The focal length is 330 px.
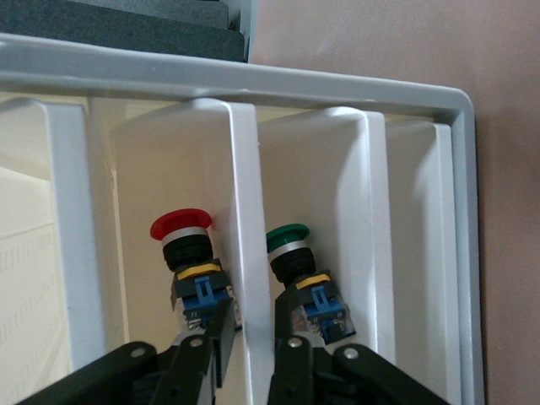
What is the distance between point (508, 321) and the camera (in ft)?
0.641

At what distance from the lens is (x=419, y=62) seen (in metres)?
0.245

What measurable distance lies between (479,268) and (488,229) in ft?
0.087

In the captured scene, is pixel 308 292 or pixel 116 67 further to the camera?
pixel 308 292

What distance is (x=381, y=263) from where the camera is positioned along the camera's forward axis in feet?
0.540

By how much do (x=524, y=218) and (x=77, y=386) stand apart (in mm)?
224

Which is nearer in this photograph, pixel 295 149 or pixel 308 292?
pixel 308 292

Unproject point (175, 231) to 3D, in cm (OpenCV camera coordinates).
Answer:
(-5.7, 1.5, 19.1)

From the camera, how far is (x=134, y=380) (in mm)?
104

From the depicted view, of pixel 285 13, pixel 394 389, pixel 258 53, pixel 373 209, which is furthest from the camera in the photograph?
pixel 258 53

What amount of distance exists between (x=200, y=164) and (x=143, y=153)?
0.050 metres

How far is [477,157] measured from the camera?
0.682ft

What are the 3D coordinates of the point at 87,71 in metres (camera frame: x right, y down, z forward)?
(-0.065, -0.047, 0.114)

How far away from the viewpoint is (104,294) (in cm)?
12.2

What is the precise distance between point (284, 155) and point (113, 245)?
0.128 meters

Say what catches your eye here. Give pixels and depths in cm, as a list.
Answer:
- green-capped button [292,245]: 21.1 cm
- red-capped button [188,252]: 18.6 cm

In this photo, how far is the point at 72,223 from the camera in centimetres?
11.6

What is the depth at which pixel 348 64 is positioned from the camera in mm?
322
